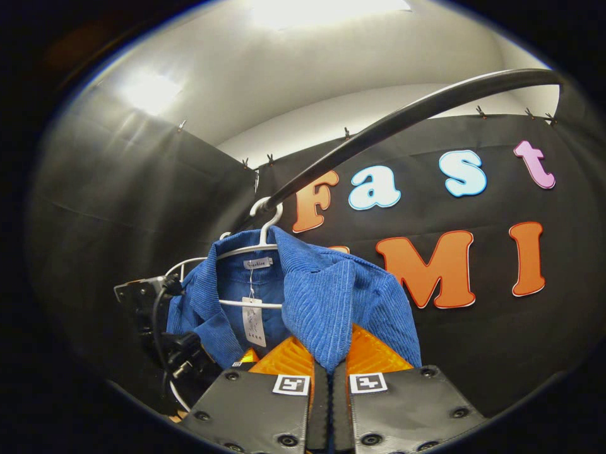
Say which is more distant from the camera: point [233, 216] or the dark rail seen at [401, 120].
Point [233, 216]

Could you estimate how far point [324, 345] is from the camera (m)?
0.095 m

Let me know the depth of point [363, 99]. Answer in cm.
162.8 cm

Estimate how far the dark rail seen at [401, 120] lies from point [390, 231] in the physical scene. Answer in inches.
27.3 in

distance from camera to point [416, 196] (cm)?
73.5 cm

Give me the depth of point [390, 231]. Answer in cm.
76.5 cm

